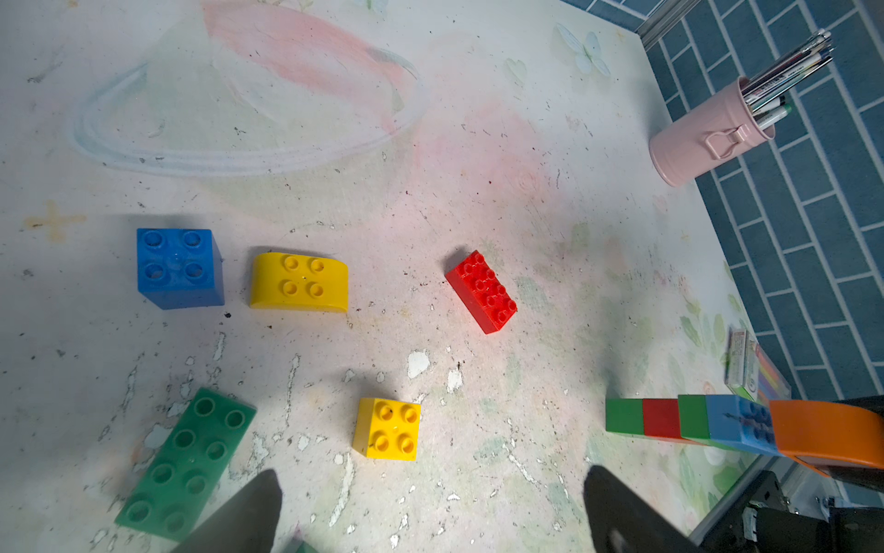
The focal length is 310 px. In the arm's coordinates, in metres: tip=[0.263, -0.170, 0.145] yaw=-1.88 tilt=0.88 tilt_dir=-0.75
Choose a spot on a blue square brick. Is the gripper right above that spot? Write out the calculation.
Blue square brick: pixel (179, 258)
Where the gripper would land: (342, 432)
Error right in the image ~ -0.098 m
Error up in the image ~ 0.087 m
Image right, in the arm's axes = (cos(yaw), sin(yaw)) = (cos(-1.88), sin(-1.88)) = (-0.304, -0.953)
Image up, in the arm's axes = (-sin(yaw), cos(yaw)) = (0.953, -0.304)
Move = error right * image right + error up * image up = -0.098 * (-0.304, -0.953) + 0.087 * (0.953, -0.304) = (0.113, 0.067) m
New position = tip + move = (0.263, -0.170) + (0.113, 0.067) = (0.376, -0.103) m
Distance to move = sqrt(0.113**2 + 0.067**2) = 0.131 m
Lined up (within 0.02 m)? 0.131 >= 0.02, so no
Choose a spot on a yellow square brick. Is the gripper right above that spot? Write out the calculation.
Yellow square brick: pixel (388, 421)
Where the gripper would land: (342, 432)
Error right in the image ~ 0.019 m
Error up in the image ~ 0.008 m
Image right, in the arm's axes = (cos(yaw), sin(yaw)) = (cos(-1.88), sin(-1.88)) = (-0.304, -0.953)
Image up, in the arm's axes = (-sin(yaw), cos(yaw)) = (0.953, -0.304)
Move = error right * image right + error up * image up = 0.019 * (-0.304, -0.953) + 0.008 * (0.953, -0.304) = (0.002, -0.021) m
New position = tip + move = (0.263, -0.170) + (0.002, -0.021) = (0.265, -0.191) m
Distance to move = sqrt(0.002**2 + (-0.021)**2) = 0.021 m
Lined up (within 0.02 m)? 0.021 >= 0.02, so no
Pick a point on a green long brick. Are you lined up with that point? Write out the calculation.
Green long brick: pixel (164, 505)
Where the gripper would land: (342, 432)
Error right in the image ~ -0.087 m
Error up in the image ~ -0.026 m
Image right, in the arm's axes = (cos(yaw), sin(yaw)) = (cos(-1.88), sin(-1.88)) = (-0.304, -0.953)
Image up, in the arm's axes = (-sin(yaw), cos(yaw)) = (0.953, -0.304)
Move = error right * image right + error up * image up = -0.087 * (-0.304, -0.953) + (-0.026) * (0.953, -0.304) = (0.002, 0.091) m
New position = tip + move = (0.263, -0.170) + (0.002, 0.091) = (0.265, -0.079) m
Distance to move = sqrt(0.002**2 + 0.091**2) = 0.091 m
Lined up (within 0.02 m)? 0.091 >= 0.02, so no
